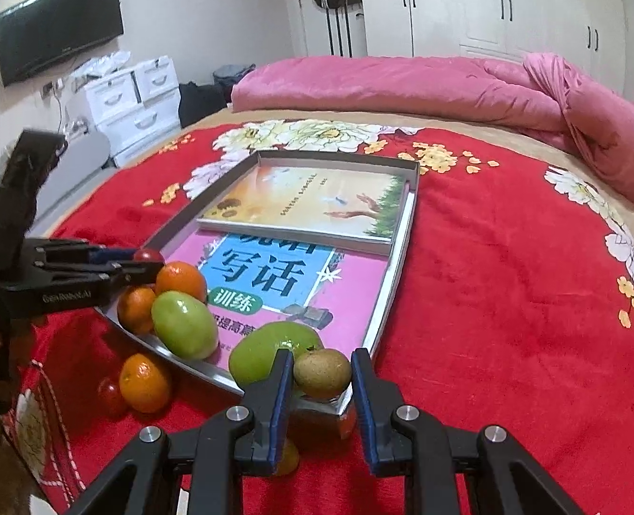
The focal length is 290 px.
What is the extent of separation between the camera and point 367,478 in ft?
0.379

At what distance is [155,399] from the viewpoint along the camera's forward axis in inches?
5.98

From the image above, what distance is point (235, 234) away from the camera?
289mm

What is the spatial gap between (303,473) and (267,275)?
0.155 m

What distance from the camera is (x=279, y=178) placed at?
1.180ft

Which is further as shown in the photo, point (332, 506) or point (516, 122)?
point (516, 122)

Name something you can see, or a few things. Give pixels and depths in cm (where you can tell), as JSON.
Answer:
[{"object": "wall television", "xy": [57, 25]}, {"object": "small tomato", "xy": [111, 393], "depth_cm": 15.4}, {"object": "small brown kiwi-like fruit", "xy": [322, 372], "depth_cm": 10.4}, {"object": "green fruit", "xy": [266, 353], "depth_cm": 13.7}]

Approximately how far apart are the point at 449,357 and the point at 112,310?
267 mm

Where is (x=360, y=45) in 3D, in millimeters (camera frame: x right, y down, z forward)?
(451, -2324, 2544)

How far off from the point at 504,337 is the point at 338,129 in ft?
1.432

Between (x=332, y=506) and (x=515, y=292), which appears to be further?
(x=515, y=292)

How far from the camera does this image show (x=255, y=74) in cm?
77.6

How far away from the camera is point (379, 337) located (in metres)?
0.160

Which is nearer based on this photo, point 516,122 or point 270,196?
point 270,196

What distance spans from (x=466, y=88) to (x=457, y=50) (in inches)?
77.71

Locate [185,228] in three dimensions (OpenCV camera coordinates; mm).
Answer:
(-143, -33, 294)

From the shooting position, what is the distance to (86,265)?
15.3 centimetres

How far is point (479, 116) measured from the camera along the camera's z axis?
545mm
